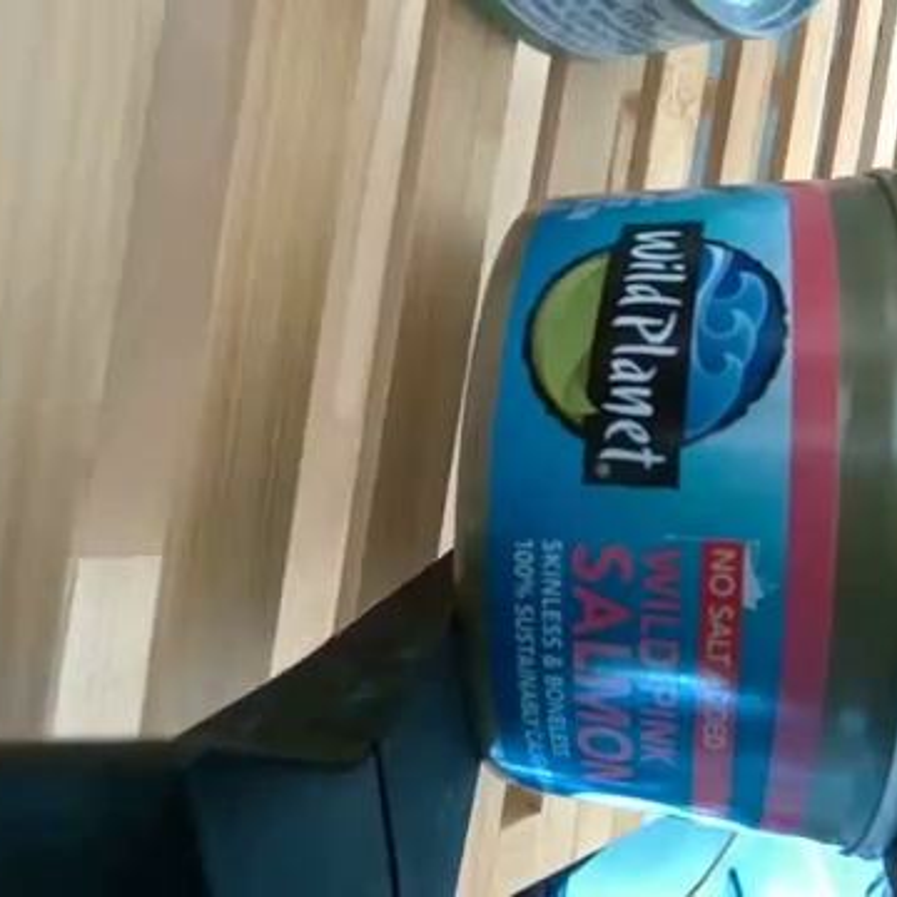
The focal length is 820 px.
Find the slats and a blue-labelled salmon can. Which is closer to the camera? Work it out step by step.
Slats: pixel (487, 203), depth ≈ 13.1 cm
Blue-labelled salmon can: pixel (686, 474), depth ≈ 7.1 cm
Compare the depths: 7.1 < 13.1
Answer: blue-labelled salmon can
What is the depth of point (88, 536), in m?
0.09
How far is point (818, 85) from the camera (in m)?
0.21
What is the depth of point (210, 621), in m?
0.10
